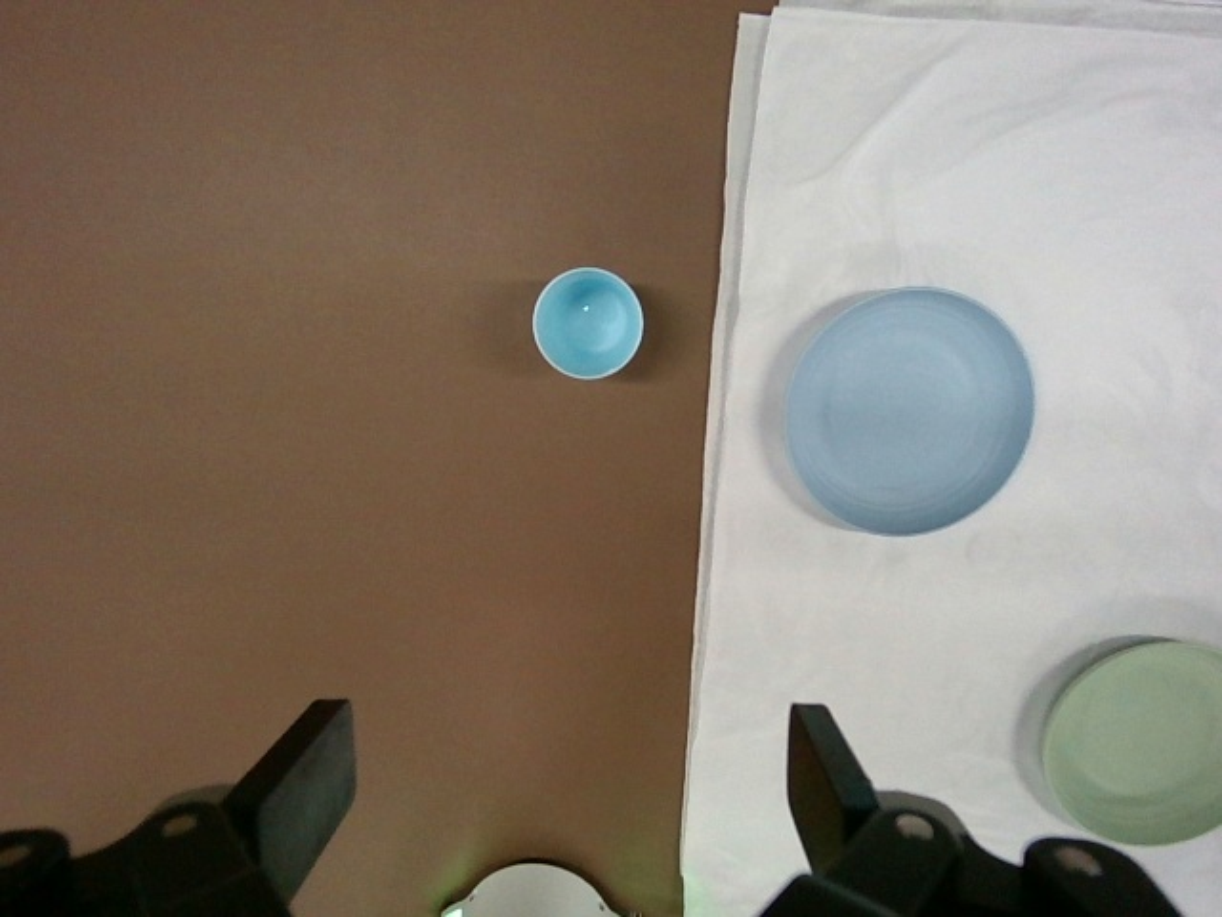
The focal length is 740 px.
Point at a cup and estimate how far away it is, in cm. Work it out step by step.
Pixel: (589, 321)
Opposite edges: (589, 268), (589, 379)
Size in pixels = 379 − 268 = 111 px
Physical size ≈ 8.0 cm
Distance = focal length × physical size ÷ size in pixels = 740 × 8.0 ÷ 111 = 53.3 cm
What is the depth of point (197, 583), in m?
0.647
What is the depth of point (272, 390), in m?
0.610
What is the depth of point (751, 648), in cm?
64.9
